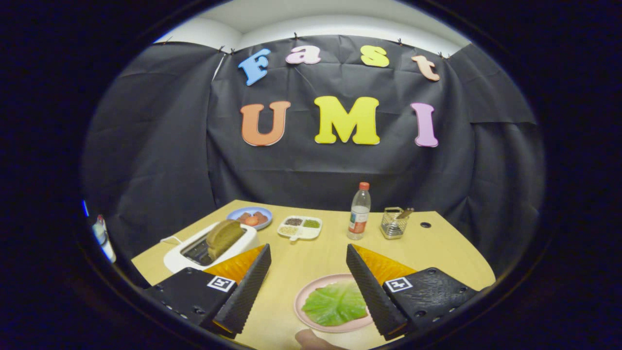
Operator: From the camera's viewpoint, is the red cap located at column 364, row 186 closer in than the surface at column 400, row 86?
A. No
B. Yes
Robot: B
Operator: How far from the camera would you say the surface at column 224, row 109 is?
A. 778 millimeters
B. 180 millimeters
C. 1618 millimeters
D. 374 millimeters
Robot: A
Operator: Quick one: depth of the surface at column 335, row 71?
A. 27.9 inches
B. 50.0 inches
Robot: A
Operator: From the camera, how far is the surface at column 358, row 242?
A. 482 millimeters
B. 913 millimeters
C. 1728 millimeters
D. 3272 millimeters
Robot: A
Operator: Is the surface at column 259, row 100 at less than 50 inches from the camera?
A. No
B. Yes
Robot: B
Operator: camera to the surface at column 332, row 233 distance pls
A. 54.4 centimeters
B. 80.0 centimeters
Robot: A
